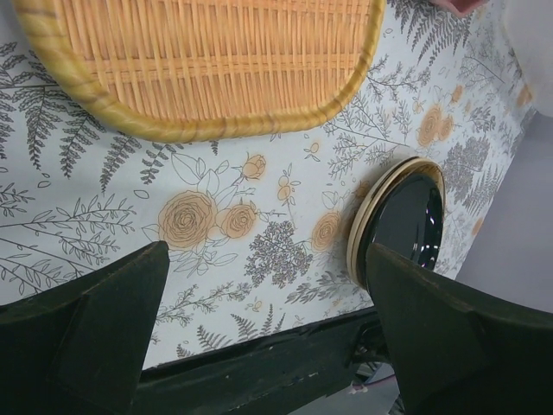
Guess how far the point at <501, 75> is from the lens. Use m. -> about 0.439 meters
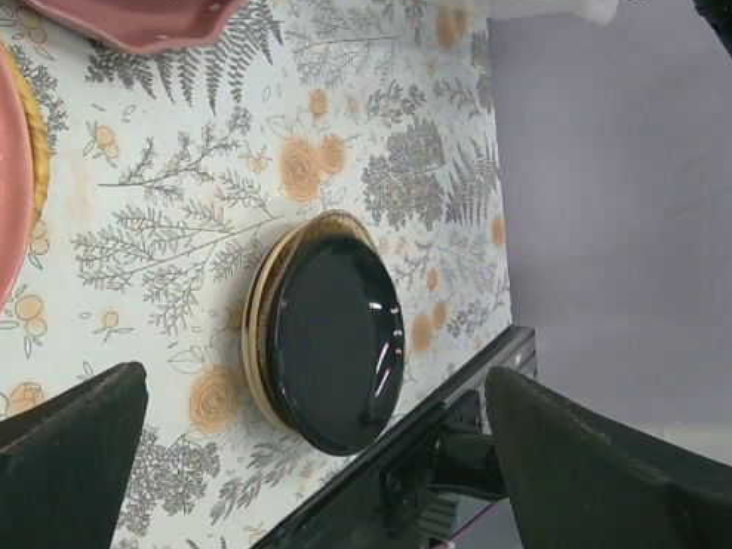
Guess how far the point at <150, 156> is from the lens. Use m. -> about 0.312 meters
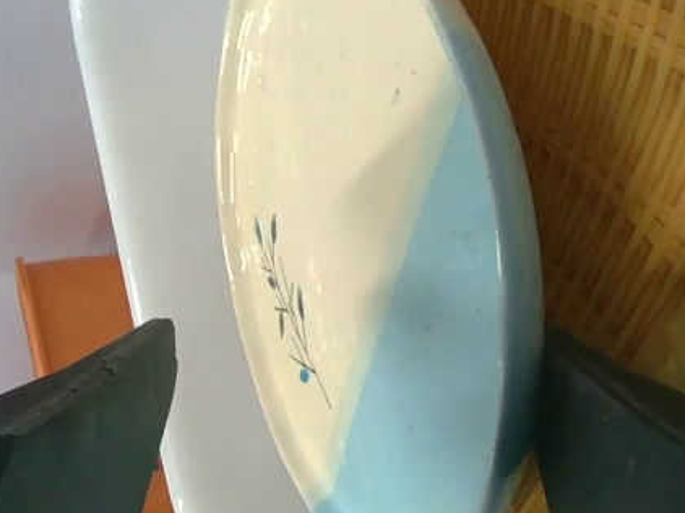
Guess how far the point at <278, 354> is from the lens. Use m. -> about 0.259 meters
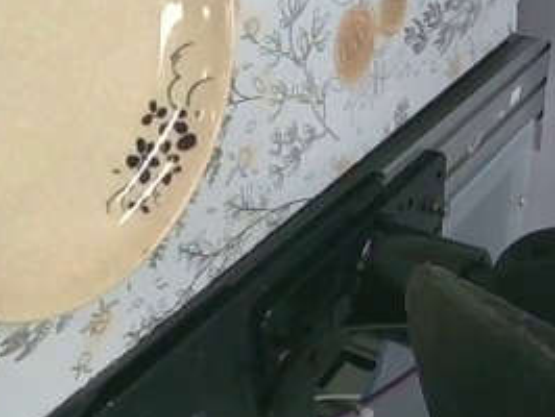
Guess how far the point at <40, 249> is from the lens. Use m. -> about 0.248 meters
